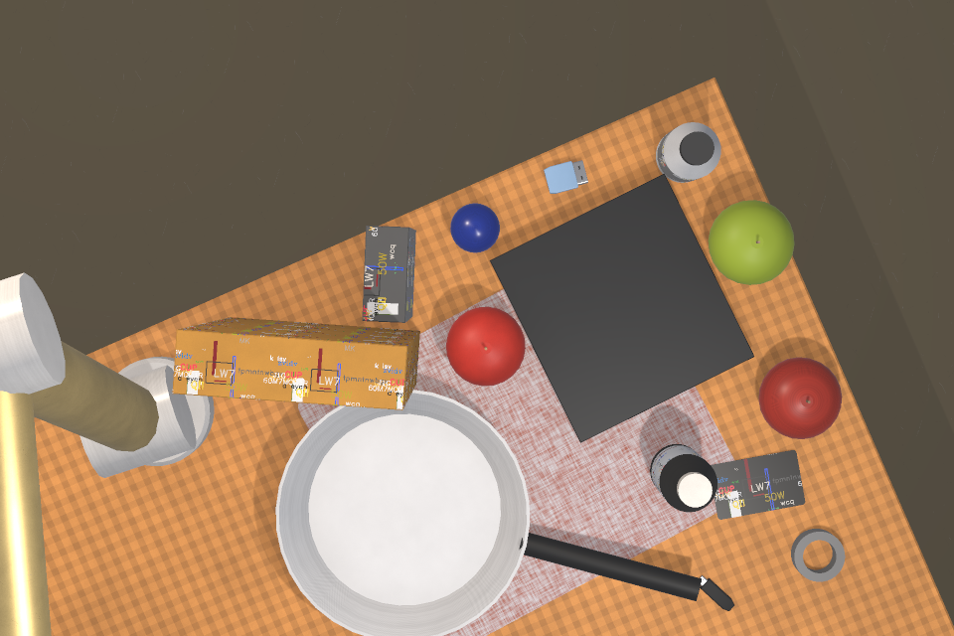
[request] From the viewpoint of this shot, is the plug at pixel (716, 593) under 1.1m away? Answer yes or no.
[reply] No.
[request] What's the distance from my viewpoint to the box at pixel (389, 273)? Answer in m. Leave out the unit.
[reply] 1.56
[request] In three-dimensional space, how far apart are the box at pixel (389, 273) and the pan at pixel (419, 521)? Answer in m. Leave out the unit.
[reply] 0.29
[request] What's nearer the camera in this picture, pixel (798, 208) or pixel (658, 351)?
[reply] pixel (658, 351)
[request] Depth estimate for pixel (713, 579), please. Answer in m. Leave out the unit.
[reply] 1.74
